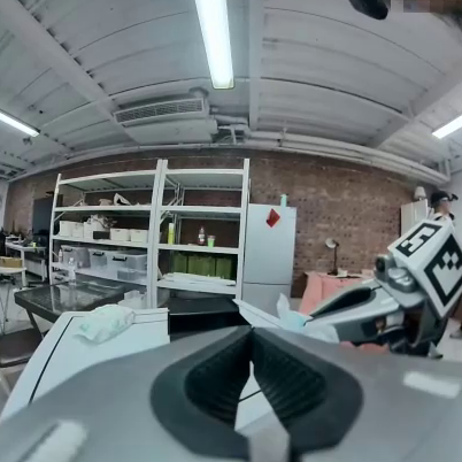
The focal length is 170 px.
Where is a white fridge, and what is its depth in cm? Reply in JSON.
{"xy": [269, 233], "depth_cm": 185.2}
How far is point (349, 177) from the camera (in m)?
2.480
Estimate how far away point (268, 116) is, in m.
2.164
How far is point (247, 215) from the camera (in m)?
1.858
